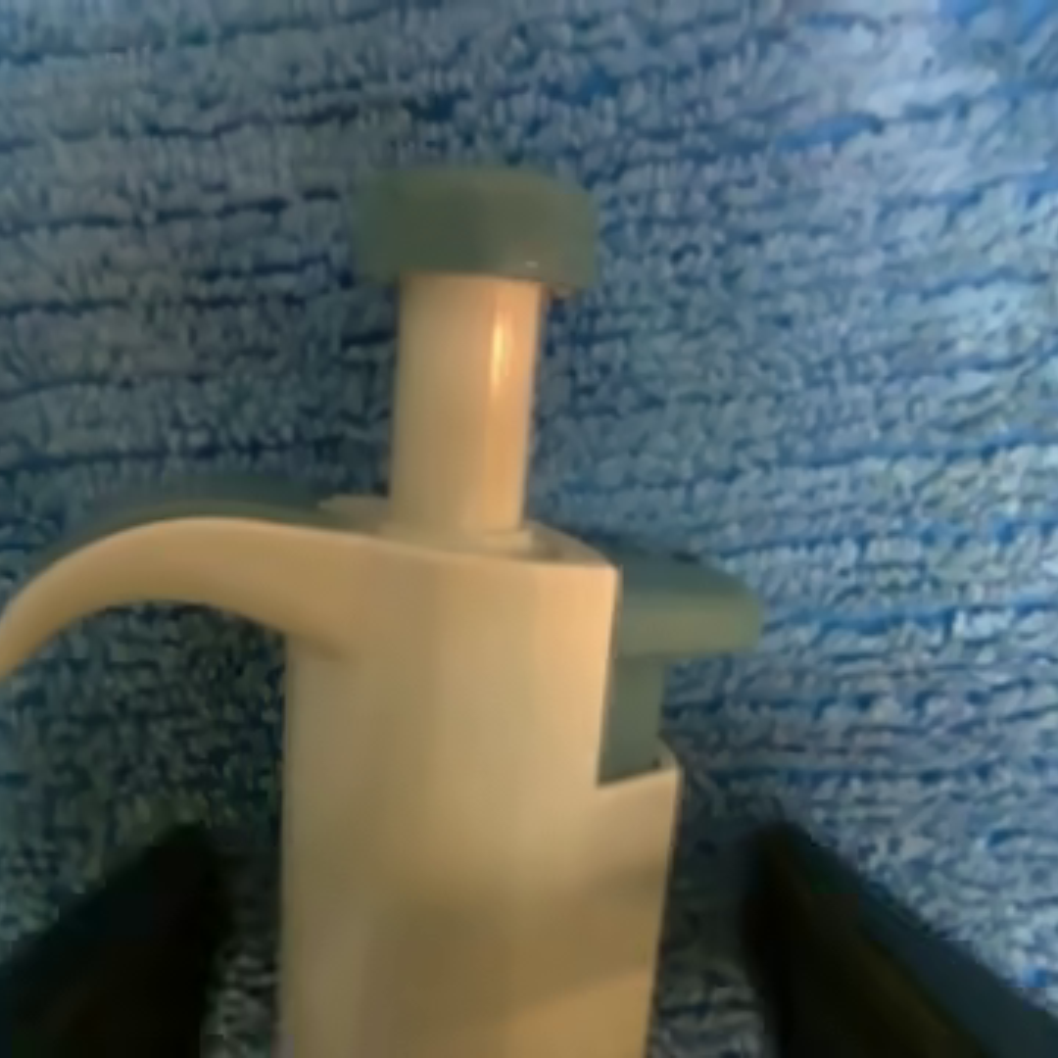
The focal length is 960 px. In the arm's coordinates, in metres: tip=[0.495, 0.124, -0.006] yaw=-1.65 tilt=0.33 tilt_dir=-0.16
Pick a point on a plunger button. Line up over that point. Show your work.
Plunger button: at (474, 227)
Spot straight below the gripper: (463, 885)
Offset right in the image ~ 0.001 m
Offset up in the image ~ 0.060 m
Image right, in the arm's axes = (cos(yaw), sin(yaw)) = (cos(-1.65), sin(-1.65)) = (-0.079, -0.997)
Image up, in the arm's axes = (-sin(yaw), cos(yaw)) = (0.997, -0.079)
Move = offset right * image right + offset up * image up = 0.001 * (-0.079, -0.997) + 0.060 * (0.997, -0.079) = (0.060, -0.006) m
Goal = tip + move = (0.495, 0.124) + (0.060, -0.006) = (0.555, 0.118) m
Length of the move = sqrt(0.060**2 + (-0.006)**2) = 0.060 m
Lined up to begin with (within 0.02 m)? 0.060 >= 0.02, so no
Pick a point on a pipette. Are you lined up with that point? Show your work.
Pipette: at (468, 794)
Spot straight below the gripper: (463, 885)
Offset right in the image ~ 0.001 m
Offset up in the image ~ 0.021 m
Image right, in the arm's axes = (cos(yaw), sin(yaw)) = (cos(-1.65), sin(-1.65)) = (-0.079, -0.997)
Image up, in the arm's axes = (-sin(yaw), cos(yaw)) = (0.997, -0.079)
Move = offset right * image right + offset up * image up = 0.001 * (-0.079, -0.997) + 0.021 * (0.997, -0.079) = (0.021, -0.003) m
Goal = tip + move = (0.495, 0.124) + (0.021, -0.003) = (0.516, 0.121) m
Length of the move = sqrt(0.021**2 + (-0.003)**2) = 0.021 m
Lined up (within 0.02 m)? 0.021 >= 0.02, so no
